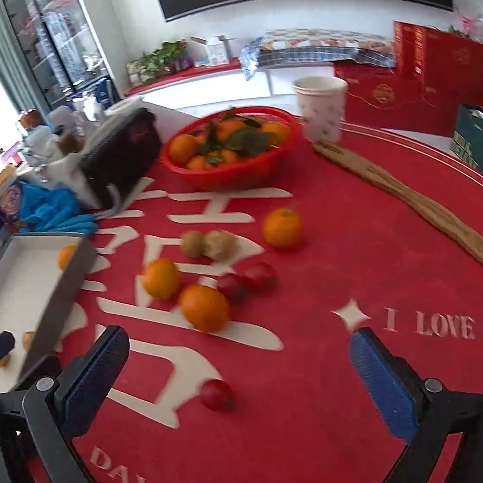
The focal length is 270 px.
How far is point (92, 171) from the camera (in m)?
0.292
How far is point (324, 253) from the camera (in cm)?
22.5
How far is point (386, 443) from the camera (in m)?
0.119
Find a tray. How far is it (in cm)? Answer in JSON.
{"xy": [28, 294], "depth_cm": 27.9}
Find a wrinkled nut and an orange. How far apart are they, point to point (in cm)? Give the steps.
Wrinkled nut: at (193, 239), depth ≈ 24.1 cm
Orange: at (205, 307), depth ≈ 18.2 cm
Gap across the image ≈ 5.3 cm
Depth gap = 24.1 - 18.2 = 5.9 cm
Straight-line distance = √(gap across the image² + depth gap²) = √(5.3² + 5.9²) = 7.9 cm
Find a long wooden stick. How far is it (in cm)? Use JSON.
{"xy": [441, 218], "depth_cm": 20.6}
